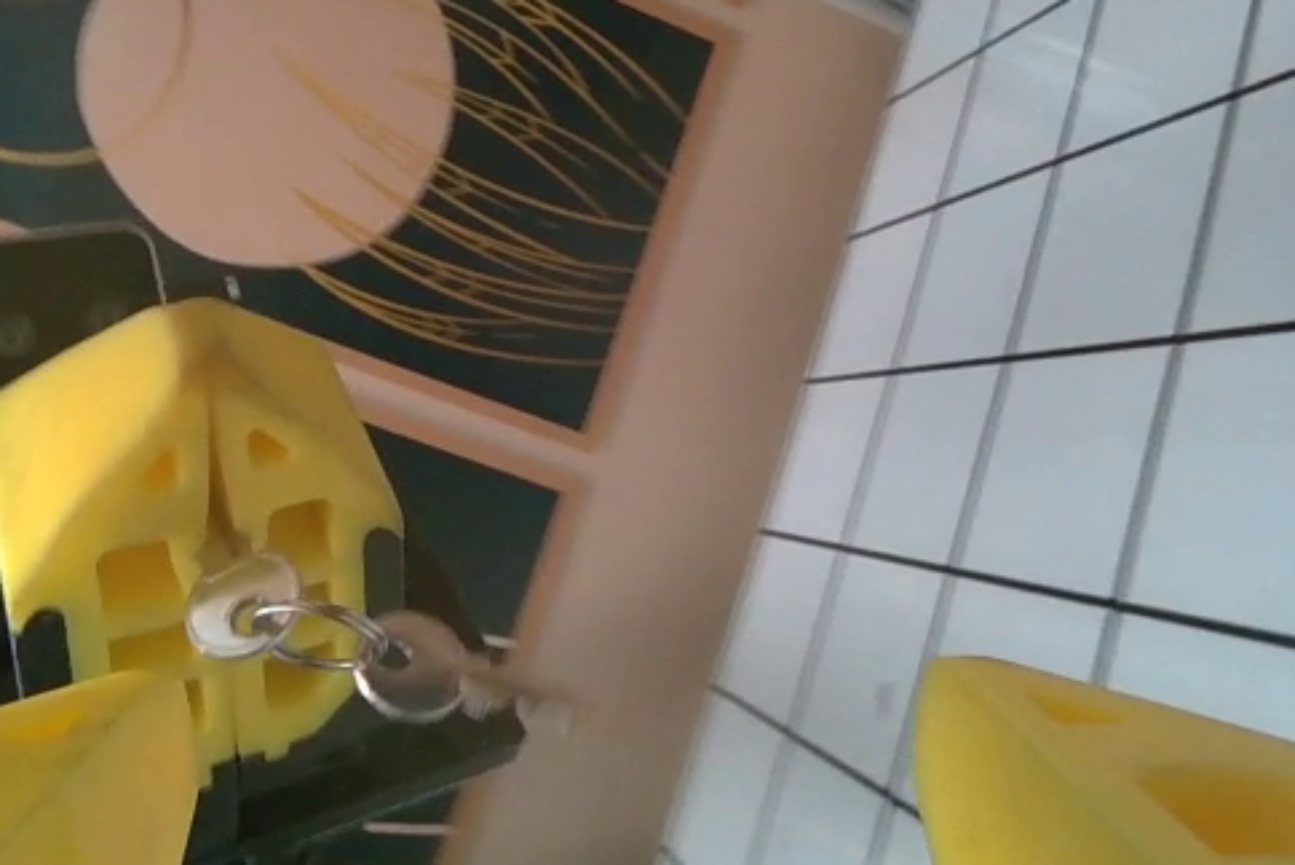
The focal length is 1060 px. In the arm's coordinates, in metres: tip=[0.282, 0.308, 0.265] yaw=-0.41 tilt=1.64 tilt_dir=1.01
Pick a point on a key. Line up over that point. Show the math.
Key: at (252, 582)
Going straight down, the gripper lands: right of the picture
Offset right in the picture ≈ -0.025 m
Offset up in the picture ≈ 0.040 m
Picture right, in the arm's axes = (cos(yaw), sin(yaw)) = (cos(-0.41), sin(-0.41)) = (0.917, -0.399)
Picture up, in the arm's axes = (-sin(yaw), cos(yaw)) = (0.399, 0.917)
Move = offset right × picture right + offset up × picture up = -0.025 × (0.917, -0.399) + 0.040 × (0.399, 0.917) = (-0.007, 0.047) m
New position = tip + move = (0.282, 0.308) + (-0.007, 0.047) = (0.275, 0.355) m
Distance to move = √((-0.007)² + 0.047²) = 0.048 m
Lined up to begin with (within 0.02 m)? 0.048 ≥ 0.02, so no
